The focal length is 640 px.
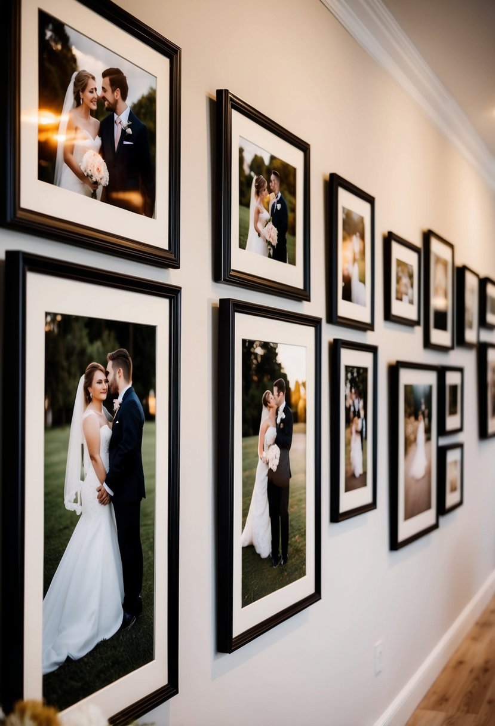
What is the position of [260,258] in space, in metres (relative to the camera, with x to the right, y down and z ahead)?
(0.04, -0.28, 1.72)

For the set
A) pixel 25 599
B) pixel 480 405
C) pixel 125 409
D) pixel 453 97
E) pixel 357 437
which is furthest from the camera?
pixel 480 405

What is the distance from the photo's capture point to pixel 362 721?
7.99 ft

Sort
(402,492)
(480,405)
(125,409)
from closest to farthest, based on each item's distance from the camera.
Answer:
(125,409)
(402,492)
(480,405)

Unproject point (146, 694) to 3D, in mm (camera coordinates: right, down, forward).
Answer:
(-203, 666, 1290)

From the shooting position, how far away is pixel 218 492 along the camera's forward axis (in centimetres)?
156

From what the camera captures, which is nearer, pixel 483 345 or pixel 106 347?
pixel 106 347

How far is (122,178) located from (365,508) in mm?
1613

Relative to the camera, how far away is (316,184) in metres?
2.14

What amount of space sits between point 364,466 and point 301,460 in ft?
1.90

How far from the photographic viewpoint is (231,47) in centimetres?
167

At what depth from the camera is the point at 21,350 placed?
102 cm

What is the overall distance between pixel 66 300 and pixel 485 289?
11.9 feet

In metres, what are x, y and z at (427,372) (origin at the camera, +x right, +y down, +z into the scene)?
(0.87, 0.04, 3.10)

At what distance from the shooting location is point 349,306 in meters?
2.29

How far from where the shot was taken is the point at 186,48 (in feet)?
4.92

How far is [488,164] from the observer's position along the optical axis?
4312 mm

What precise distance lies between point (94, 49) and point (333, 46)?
1.33m

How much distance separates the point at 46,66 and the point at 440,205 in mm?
2735

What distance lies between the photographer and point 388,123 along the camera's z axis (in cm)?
278

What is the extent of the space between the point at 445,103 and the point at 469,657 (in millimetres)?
2984

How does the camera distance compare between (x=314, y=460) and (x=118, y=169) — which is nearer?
(x=118, y=169)

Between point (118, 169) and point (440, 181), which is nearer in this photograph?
point (118, 169)
